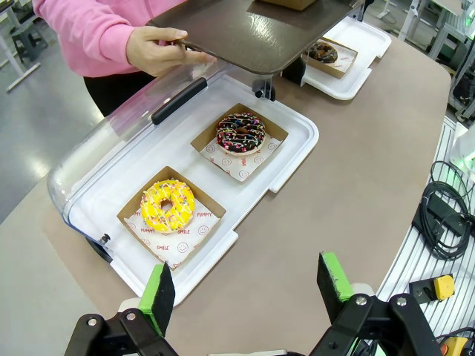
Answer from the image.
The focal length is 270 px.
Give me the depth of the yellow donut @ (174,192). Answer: roughly 44.3 cm
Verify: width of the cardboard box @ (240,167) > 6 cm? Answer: yes
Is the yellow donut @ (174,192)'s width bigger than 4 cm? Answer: yes
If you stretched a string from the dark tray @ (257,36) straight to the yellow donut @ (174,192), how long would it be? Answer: roughly 29.1 cm
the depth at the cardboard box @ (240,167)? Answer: roughly 50.2 cm
